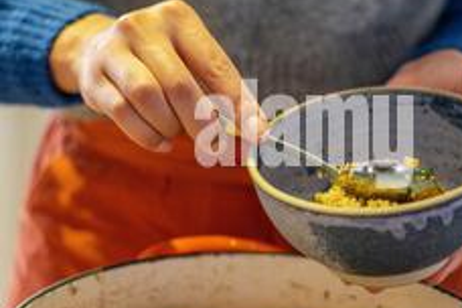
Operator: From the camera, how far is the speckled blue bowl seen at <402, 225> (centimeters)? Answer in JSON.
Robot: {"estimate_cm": 105.5}
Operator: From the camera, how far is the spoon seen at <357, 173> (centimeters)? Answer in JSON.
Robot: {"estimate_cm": 115.7}
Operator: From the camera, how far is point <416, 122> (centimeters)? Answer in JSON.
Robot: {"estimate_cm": 118.5}
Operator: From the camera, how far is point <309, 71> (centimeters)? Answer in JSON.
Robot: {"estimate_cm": 135.1}
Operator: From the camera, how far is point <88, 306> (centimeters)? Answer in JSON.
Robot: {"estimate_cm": 117.7}
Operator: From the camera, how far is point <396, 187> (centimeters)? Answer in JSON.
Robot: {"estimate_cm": 114.4}
